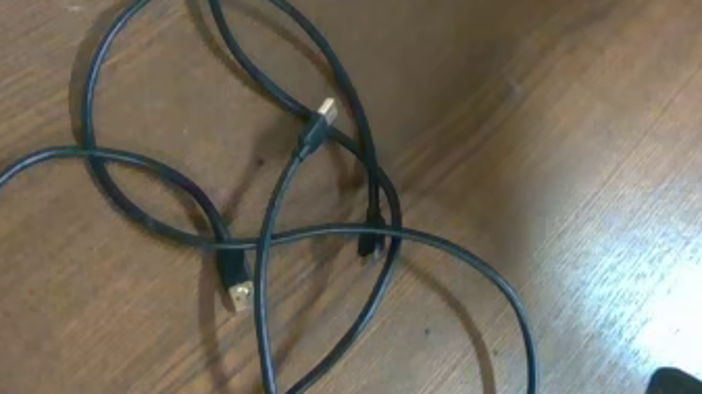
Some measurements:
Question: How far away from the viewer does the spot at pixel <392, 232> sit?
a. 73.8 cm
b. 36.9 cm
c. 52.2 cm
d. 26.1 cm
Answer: b

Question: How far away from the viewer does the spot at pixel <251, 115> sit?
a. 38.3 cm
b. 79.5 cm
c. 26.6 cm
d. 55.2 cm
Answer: a

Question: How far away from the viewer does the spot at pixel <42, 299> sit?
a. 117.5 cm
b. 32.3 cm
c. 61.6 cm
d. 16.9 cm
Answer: b

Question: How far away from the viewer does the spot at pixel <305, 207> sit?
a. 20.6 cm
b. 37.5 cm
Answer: b

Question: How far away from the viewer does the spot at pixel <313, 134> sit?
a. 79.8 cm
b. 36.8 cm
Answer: b

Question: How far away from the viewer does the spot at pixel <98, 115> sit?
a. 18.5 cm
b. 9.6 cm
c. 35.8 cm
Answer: c

